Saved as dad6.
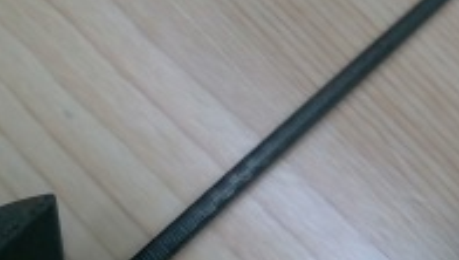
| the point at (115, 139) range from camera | 4 inches |
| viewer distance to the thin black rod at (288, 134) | 4 inches |
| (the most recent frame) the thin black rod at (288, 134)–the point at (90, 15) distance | 2 inches |
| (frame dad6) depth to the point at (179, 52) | 5 inches |
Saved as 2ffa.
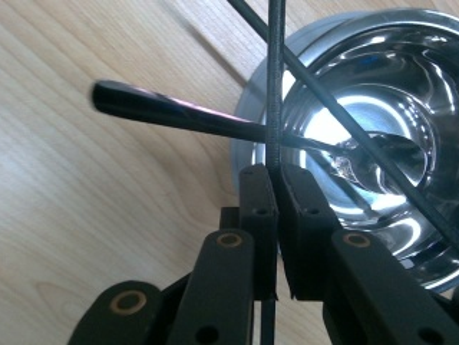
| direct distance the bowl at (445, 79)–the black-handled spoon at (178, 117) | 5 inches |
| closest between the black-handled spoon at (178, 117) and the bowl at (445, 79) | The black-handled spoon |
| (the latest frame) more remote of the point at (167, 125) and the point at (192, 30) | The point at (192, 30) |
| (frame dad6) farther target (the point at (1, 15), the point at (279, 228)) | The point at (1, 15) |
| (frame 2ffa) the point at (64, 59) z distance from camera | 7 inches |
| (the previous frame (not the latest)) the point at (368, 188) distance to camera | 4 inches |
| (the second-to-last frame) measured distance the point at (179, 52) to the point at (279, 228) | 2 inches |
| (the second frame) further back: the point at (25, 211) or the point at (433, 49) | The point at (25, 211) |
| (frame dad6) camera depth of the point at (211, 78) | 4 inches |
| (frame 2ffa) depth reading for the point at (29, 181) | 7 inches |
